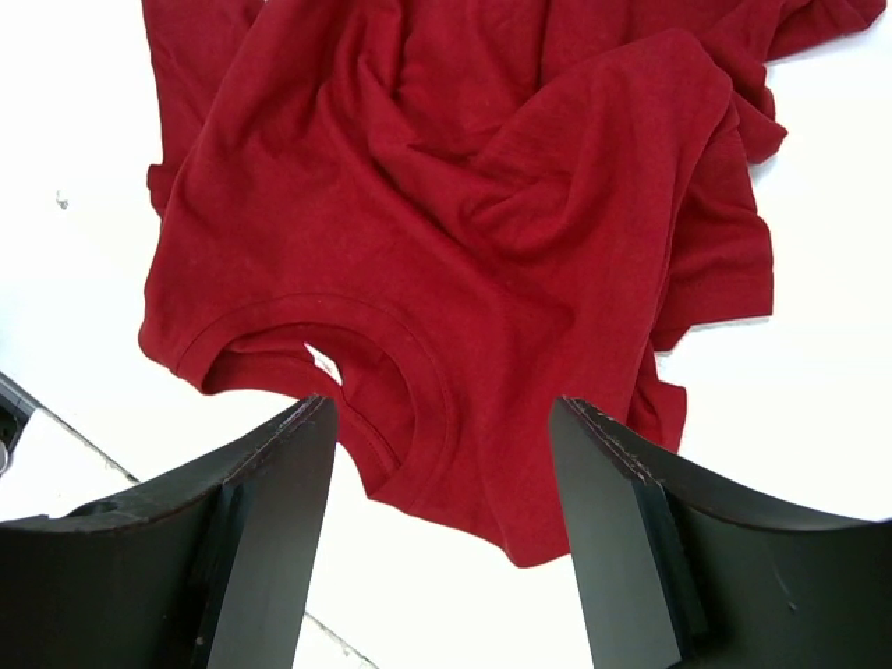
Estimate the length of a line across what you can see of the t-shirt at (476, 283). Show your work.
True size ≈ 36.0 cm
Endpoints: (147, 283), (771, 283)
Apparent size = 771 - 147 = 624 px
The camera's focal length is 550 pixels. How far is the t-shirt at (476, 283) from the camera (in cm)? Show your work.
Distance = focal length · true size / apparent size = 550 · 36.0 / 624 = 31.7 cm
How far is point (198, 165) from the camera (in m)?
0.337
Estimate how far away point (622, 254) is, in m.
0.268
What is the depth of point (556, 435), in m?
0.141
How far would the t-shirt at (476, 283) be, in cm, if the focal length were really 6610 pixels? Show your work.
Distance = focal length · true size / apparent size = 6610 · 36.0 / 624 = 381.3 cm
